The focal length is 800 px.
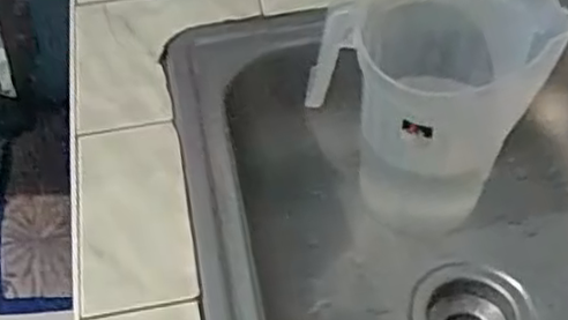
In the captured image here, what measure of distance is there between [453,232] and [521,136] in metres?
0.147

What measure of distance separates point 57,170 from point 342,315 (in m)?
1.012

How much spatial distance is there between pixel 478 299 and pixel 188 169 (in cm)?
31.7

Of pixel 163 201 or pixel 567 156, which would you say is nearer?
pixel 163 201

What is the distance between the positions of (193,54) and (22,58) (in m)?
0.496

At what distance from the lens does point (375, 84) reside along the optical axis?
684mm

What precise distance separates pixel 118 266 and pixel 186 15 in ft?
1.008

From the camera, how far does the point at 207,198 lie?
68.1 centimetres

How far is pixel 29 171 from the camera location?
5.295ft

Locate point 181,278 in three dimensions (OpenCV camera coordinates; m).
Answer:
(-0.081, 0.095, 0.634)

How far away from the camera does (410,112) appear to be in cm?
65.5

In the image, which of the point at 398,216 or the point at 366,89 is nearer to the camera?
the point at 366,89

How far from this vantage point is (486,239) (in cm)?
79.6

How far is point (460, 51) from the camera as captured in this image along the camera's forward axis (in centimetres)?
80.7

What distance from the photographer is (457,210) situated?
798 millimetres

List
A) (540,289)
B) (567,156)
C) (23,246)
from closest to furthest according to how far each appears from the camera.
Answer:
(540,289), (567,156), (23,246)

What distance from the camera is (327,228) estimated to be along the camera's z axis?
804 mm

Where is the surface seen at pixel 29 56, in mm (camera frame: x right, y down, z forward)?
(-385, -157, 1216)

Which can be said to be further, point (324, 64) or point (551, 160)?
point (551, 160)

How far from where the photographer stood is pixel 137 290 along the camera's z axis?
625 mm

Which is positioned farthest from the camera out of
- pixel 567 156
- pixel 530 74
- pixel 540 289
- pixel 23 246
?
pixel 23 246

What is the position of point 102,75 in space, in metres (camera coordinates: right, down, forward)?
(-0.175, -0.081, 0.773)

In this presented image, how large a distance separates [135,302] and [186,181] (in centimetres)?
12.1
